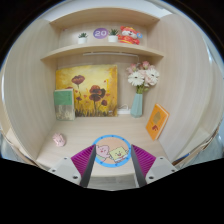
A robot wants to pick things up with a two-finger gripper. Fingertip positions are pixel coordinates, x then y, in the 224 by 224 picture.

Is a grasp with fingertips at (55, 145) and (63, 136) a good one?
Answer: Yes

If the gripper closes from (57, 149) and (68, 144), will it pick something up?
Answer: No

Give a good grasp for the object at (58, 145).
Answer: [[54, 143], [65, 138]]

